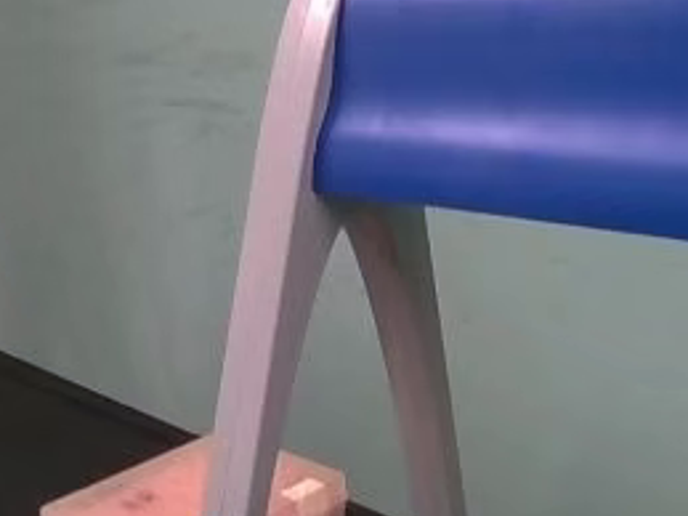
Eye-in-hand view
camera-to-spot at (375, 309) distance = 402 millimeters.
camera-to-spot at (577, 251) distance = 769 millimeters.
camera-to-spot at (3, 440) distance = 647 millimeters.
